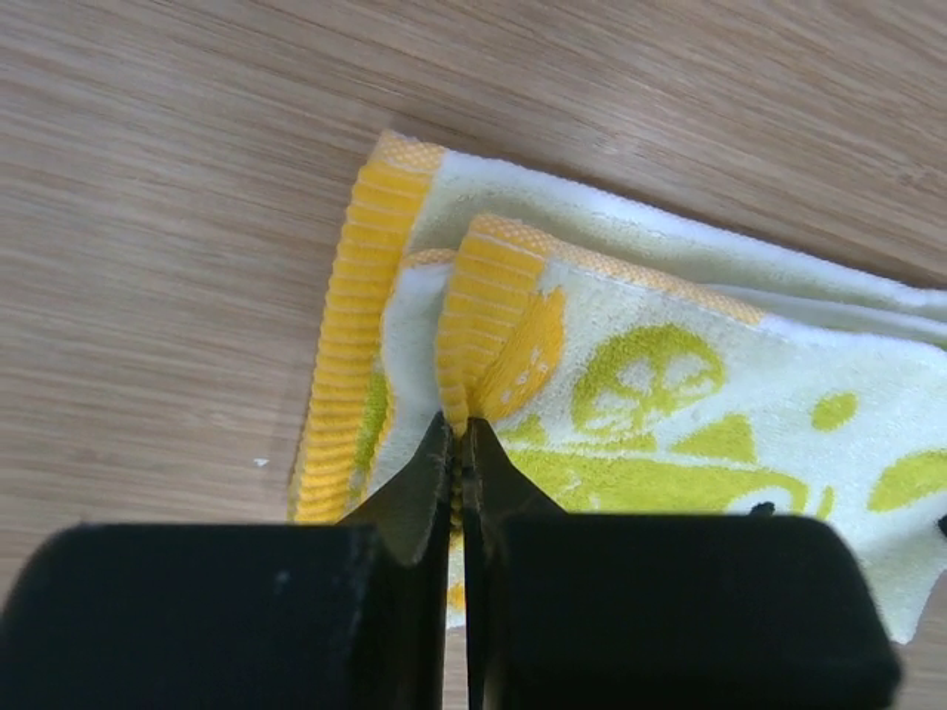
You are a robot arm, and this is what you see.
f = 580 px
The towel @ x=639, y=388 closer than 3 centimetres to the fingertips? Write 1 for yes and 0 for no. 0
